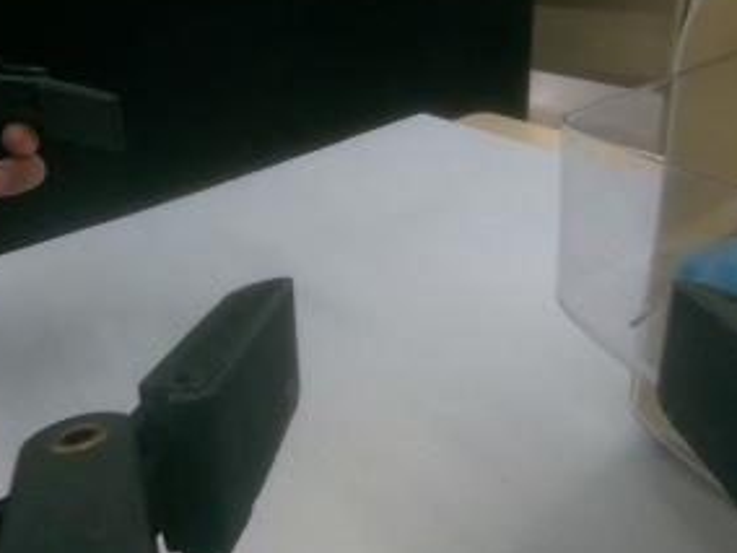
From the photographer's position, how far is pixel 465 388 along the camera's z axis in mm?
293

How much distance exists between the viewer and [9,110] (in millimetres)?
272

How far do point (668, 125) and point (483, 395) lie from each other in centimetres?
16.5

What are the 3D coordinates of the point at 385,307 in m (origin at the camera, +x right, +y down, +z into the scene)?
(0.012, 0.020, 0.365)

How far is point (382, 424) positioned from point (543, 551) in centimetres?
9.7

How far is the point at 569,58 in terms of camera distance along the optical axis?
194.4 centimetres

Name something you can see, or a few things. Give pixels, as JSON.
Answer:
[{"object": "clear wall", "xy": [642, 198]}]

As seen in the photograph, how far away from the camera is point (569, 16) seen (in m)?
1.872

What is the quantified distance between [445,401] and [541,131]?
18.04 inches

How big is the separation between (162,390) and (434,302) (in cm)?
30.9

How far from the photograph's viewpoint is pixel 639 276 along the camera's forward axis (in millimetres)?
128

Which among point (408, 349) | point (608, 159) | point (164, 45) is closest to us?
point (608, 159)

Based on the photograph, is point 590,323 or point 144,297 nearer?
point 590,323

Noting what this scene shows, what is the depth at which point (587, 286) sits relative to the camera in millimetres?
148

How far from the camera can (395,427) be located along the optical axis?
0.915ft

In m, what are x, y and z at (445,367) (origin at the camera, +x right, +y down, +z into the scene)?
(0.043, 0.050, 0.309)

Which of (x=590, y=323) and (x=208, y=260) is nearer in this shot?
(x=590, y=323)

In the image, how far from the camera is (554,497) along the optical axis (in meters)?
0.232
